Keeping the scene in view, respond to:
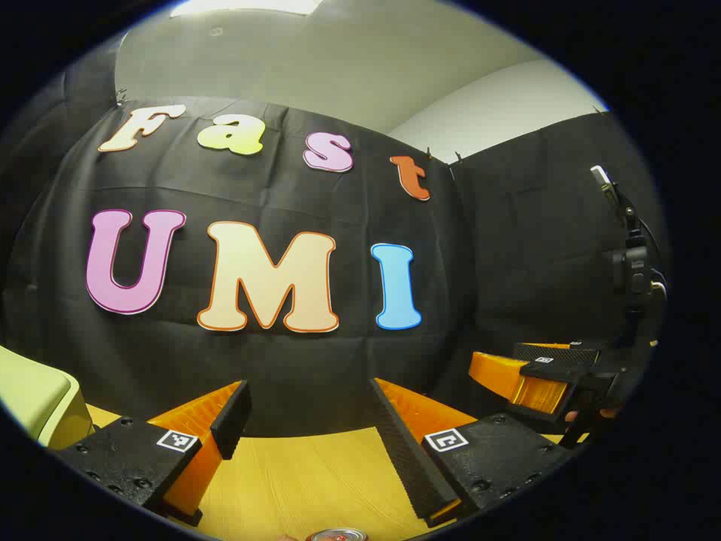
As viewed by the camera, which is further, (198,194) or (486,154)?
(486,154)

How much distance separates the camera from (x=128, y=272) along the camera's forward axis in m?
0.340

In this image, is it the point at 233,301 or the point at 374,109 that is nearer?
the point at 233,301

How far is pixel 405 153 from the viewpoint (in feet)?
3.183

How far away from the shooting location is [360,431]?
0.495 m

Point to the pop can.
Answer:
(337, 535)

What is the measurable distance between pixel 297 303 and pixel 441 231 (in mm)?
649

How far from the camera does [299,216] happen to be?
0.609m

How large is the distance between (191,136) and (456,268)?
1067 mm

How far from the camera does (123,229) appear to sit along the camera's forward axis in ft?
1.133

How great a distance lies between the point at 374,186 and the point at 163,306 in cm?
75.8

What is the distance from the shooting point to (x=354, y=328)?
0.591 metres

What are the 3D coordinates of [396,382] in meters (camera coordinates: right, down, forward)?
(0.119, 0.358, 0.606)

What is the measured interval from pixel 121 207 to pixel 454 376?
3.853 ft

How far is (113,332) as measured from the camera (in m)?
0.290

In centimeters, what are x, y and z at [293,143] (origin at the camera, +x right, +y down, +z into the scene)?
(-20.5, -49.4, 68.1)

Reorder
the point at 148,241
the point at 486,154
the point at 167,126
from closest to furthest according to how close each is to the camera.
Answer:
the point at 148,241
the point at 167,126
the point at 486,154

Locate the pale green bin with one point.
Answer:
[31, 394]

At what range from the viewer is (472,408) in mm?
680
